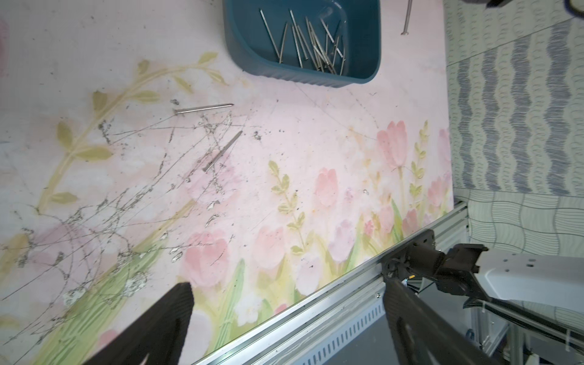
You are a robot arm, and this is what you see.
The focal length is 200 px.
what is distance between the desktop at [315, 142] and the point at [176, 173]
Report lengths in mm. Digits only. 218
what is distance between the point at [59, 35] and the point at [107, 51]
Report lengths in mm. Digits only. 37
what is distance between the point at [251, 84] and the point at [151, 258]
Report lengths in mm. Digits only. 249
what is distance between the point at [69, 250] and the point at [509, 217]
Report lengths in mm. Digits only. 911
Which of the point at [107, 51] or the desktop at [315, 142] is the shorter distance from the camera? point at [107, 51]
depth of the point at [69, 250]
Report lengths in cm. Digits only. 21
